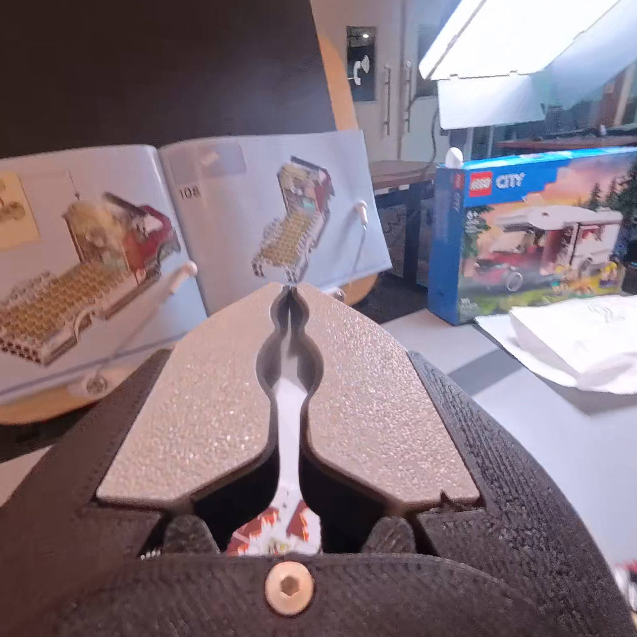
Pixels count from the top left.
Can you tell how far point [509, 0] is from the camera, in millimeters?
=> Around 463 millimeters.
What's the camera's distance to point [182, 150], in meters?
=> About 0.258 meters.
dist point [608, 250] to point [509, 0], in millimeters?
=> Approximately 361 millimeters.
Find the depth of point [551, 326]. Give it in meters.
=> Depth: 0.526 meters.
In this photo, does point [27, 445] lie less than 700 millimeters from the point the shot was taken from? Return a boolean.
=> False
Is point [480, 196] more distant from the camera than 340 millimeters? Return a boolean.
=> True
